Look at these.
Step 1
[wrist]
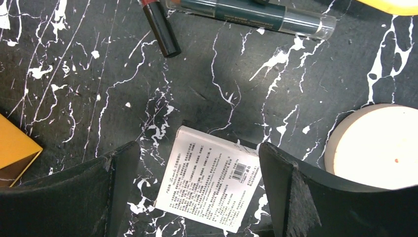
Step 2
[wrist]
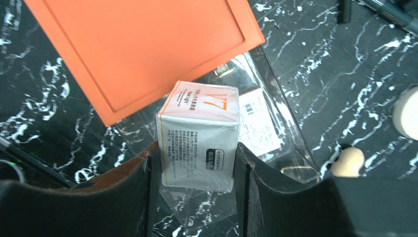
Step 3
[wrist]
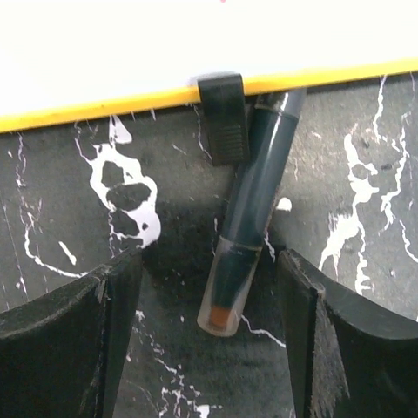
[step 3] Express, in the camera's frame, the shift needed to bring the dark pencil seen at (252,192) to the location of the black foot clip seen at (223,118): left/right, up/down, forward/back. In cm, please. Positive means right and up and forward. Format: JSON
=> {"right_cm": -1.1, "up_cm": 2.2, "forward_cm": -1.9}
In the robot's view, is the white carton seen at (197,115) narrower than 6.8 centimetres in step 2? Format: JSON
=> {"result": true}
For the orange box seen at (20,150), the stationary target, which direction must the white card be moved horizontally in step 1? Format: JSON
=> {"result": "left"}
